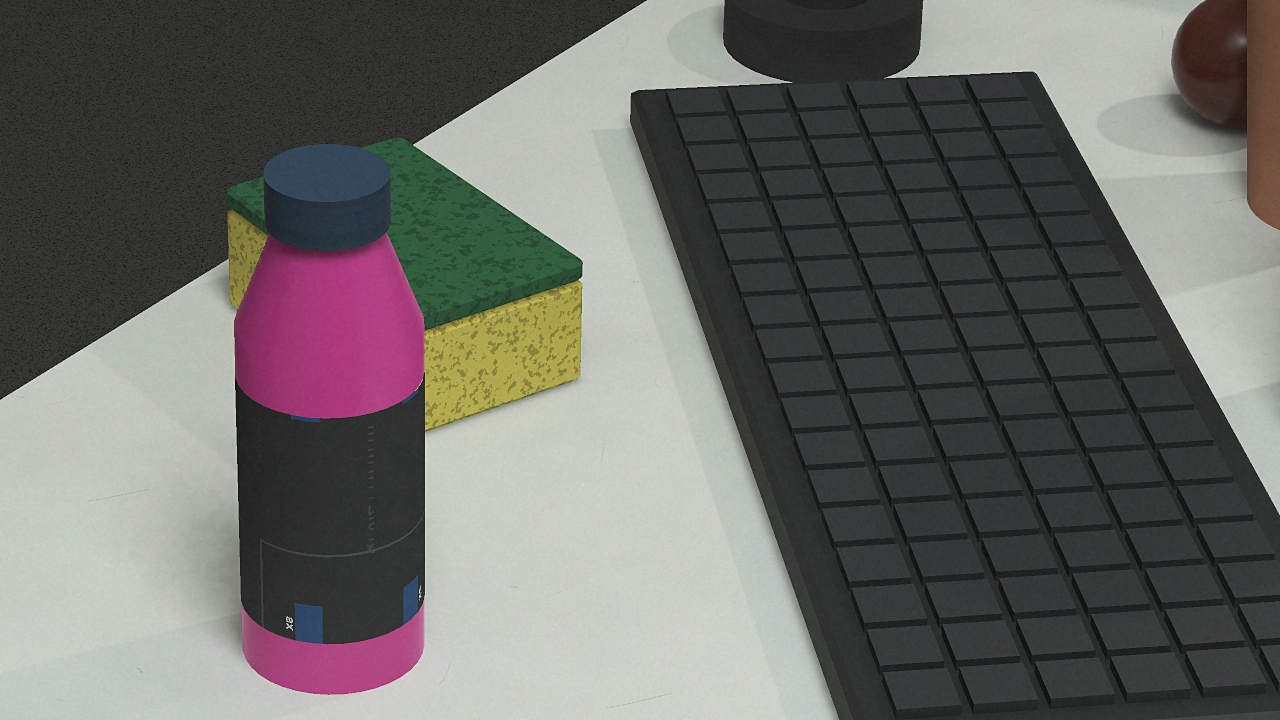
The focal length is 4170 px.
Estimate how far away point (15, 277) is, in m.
2.886
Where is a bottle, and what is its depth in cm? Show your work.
Pixel: (330, 432)
Edges: (325, 144), (335, 694)
Apparent span = sqrt((335 - 325)**2 + (694 - 144)**2) = 550 px
Physical span ~ 13.8 cm
Distance from the camera = focal length * physical span / apparent span = 4170 * 13.8 / 550 = 104.6 cm
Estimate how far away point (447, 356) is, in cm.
113.0
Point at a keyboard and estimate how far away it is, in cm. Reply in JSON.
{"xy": [966, 405], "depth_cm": 112.6}
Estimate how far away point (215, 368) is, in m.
1.167
